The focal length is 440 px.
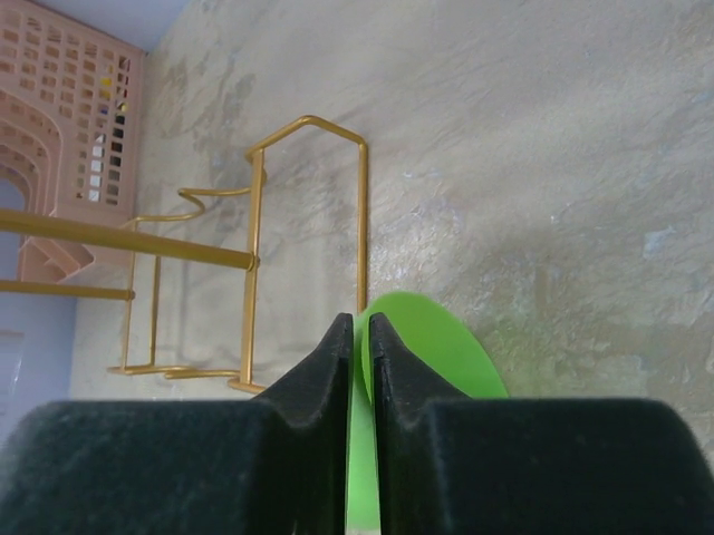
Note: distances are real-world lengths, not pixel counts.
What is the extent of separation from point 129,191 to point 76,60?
179 millimetres

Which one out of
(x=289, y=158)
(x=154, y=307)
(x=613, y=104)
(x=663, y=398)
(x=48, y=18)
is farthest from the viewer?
(x=48, y=18)

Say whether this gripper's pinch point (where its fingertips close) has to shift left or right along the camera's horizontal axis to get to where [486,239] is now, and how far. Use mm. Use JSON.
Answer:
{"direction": "right", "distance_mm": 58}

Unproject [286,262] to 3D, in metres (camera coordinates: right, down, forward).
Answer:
(-0.057, -0.008, 0.319)

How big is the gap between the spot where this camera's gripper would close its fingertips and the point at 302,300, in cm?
15.5

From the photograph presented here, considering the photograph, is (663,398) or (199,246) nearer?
(663,398)

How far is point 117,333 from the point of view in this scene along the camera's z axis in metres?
0.587

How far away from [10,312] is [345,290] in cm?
76.6

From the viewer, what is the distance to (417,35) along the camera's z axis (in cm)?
24.9

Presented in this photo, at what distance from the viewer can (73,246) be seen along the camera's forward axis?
0.609 m

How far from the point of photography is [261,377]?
0.326 meters

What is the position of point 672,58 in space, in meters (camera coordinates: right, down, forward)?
(0.111, -0.078, 0.156)

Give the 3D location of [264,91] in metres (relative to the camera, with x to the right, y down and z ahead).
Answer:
(-0.084, -0.154, 0.369)

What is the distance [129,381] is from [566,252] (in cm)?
53.2

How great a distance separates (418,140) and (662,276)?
137 millimetres

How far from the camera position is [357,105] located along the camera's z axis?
0.920 feet

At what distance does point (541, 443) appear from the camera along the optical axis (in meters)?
0.033

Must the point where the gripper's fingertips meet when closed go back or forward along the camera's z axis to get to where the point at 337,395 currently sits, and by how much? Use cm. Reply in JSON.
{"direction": "back", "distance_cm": 6.6}

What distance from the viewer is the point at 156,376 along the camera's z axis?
1.554ft

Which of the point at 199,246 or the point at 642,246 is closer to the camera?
the point at 642,246

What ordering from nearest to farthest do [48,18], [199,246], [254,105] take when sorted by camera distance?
[199,246], [254,105], [48,18]

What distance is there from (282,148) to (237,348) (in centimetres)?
16.4

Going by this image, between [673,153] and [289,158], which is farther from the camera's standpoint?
[289,158]

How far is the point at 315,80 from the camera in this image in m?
0.318

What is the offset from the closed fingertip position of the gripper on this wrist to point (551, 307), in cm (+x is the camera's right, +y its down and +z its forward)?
(7.8, -0.2, 2.9)

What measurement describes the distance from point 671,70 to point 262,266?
0.899 ft

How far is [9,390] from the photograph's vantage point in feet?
2.394
